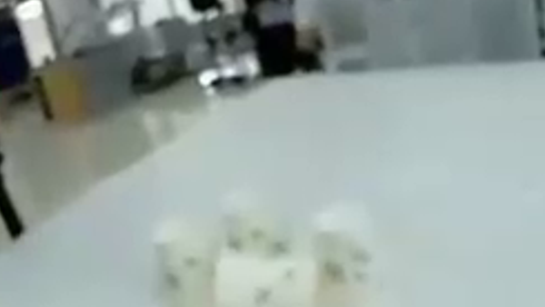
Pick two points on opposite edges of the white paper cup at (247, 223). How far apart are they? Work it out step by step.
Actual size ≈ 6.0 cm
Edge pixels: (221, 223), (283, 223)
Apparent size = 283 - 221 = 62 px
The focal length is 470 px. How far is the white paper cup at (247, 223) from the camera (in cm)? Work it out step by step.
Distance = focal length · actual size / apparent size = 470 · 6.0 / 62 = 45.5 cm
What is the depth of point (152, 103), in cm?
541.3
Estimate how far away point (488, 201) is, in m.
0.470
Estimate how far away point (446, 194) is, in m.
0.514
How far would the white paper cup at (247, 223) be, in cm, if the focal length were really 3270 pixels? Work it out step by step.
Distance = focal length · actual size / apparent size = 3270 · 6.0 / 62 = 316.5 cm
